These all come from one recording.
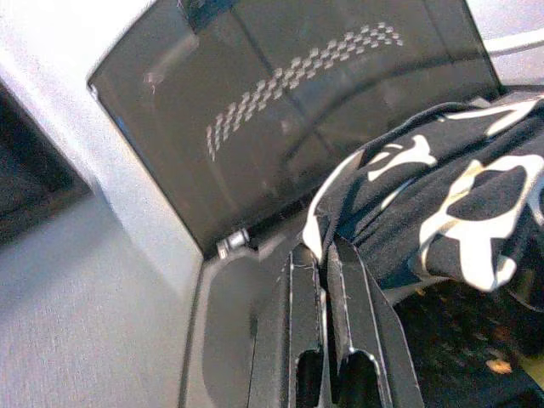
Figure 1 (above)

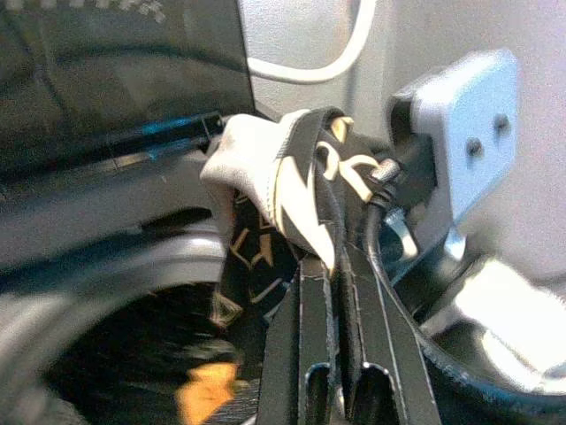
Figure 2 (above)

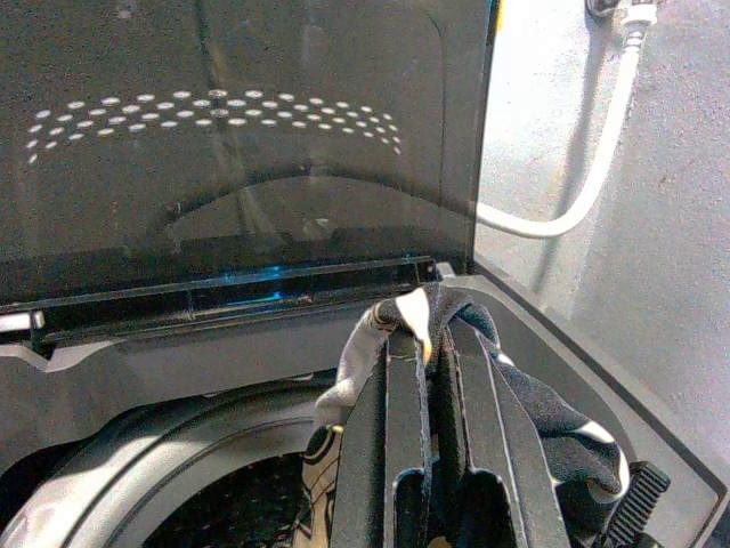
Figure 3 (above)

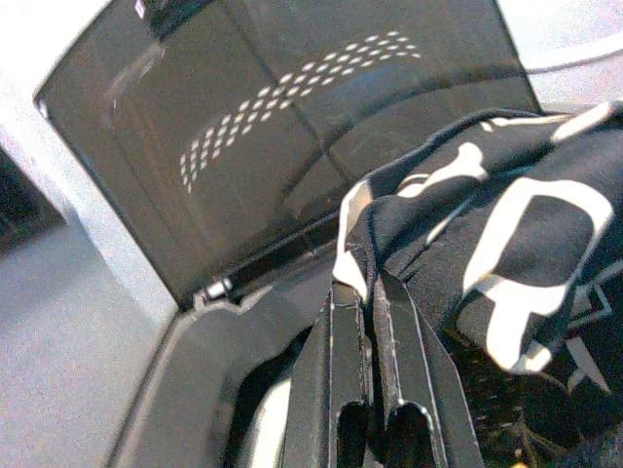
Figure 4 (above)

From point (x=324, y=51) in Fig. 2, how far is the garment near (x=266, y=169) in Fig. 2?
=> As the crow flies, point (x=324, y=51) in Fig. 2 to the garment near (x=266, y=169) in Fig. 2 is 58.8 cm.
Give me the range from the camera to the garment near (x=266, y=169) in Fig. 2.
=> The camera is separated from the garment near (x=266, y=169) in Fig. 2 by 10.4 cm.
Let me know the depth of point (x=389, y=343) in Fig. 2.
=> The z-distance from the camera to point (x=389, y=343) in Fig. 2 is 6.4 cm.
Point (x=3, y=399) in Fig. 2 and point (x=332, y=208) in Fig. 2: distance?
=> Point (x=3, y=399) in Fig. 2 and point (x=332, y=208) in Fig. 2 are 43.7 cm apart.
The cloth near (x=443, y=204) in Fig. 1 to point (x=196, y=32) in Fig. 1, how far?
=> Taking depth into account, the cloth near (x=443, y=204) in Fig. 1 and point (x=196, y=32) in Fig. 1 are 37.2 cm apart.
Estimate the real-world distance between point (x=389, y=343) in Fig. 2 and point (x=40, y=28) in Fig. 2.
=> Between point (x=389, y=343) in Fig. 2 and point (x=40, y=28) in Fig. 2, the distance is 34.8 cm.
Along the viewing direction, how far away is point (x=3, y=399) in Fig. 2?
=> Point (x=3, y=399) in Fig. 2 has a depth from the camera of 35.6 cm.
